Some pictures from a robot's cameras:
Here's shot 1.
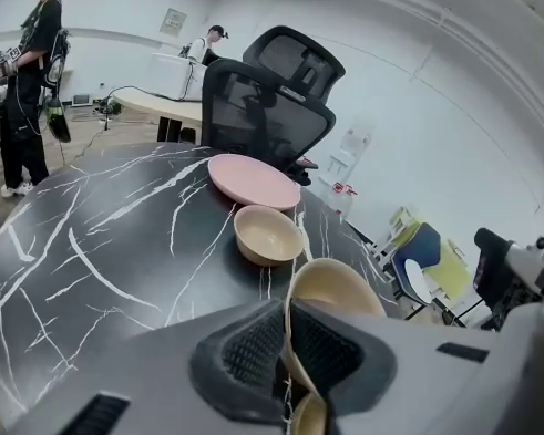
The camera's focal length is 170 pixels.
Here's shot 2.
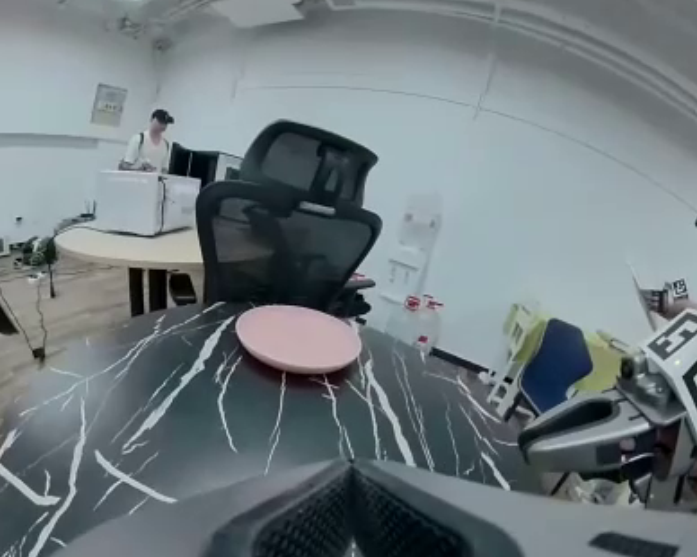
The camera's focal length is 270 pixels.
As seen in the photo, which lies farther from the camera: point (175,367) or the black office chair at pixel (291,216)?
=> The black office chair at pixel (291,216).
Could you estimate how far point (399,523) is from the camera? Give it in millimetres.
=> About 62 millimetres.
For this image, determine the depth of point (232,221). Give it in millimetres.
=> About 610 millimetres.
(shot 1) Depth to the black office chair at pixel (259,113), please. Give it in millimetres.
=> About 522 millimetres.
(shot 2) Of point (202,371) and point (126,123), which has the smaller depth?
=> Point (202,371).
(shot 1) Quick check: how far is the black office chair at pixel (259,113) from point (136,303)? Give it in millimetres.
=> About 597 millimetres.
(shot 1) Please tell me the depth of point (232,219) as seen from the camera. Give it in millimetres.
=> About 313 millimetres.
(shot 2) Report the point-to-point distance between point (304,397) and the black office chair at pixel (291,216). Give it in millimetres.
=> About 435 millimetres.
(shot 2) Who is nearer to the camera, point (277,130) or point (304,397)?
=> Point (304,397).
